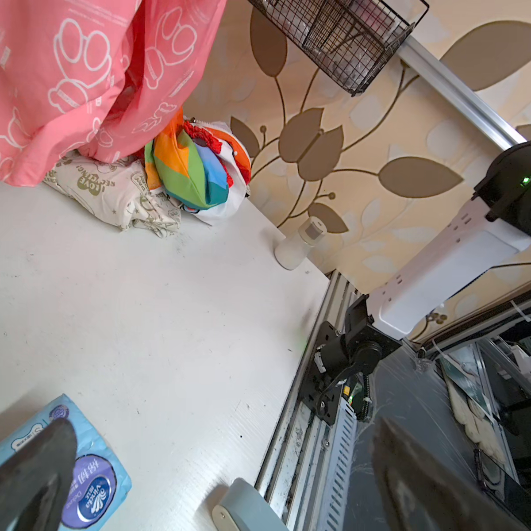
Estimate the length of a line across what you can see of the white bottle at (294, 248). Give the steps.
Real size ≈ 11.9 cm
Edge pixels: (279, 263), (323, 223)
Size in pixels = √((323 − 279)² + (263 − 223)²) = 59 px
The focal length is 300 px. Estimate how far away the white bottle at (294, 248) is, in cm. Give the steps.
Depth = focal length × real size ÷ size in pixels = 300 × 11.9 ÷ 59 = 60.5 cm
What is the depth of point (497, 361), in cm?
102.7
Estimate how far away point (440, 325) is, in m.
0.722
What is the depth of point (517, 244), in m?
0.321
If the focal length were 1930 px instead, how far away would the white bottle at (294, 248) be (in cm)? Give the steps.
Depth = focal length × real size ÷ size in pixels = 1930 × 11.9 ÷ 59 = 389.3 cm
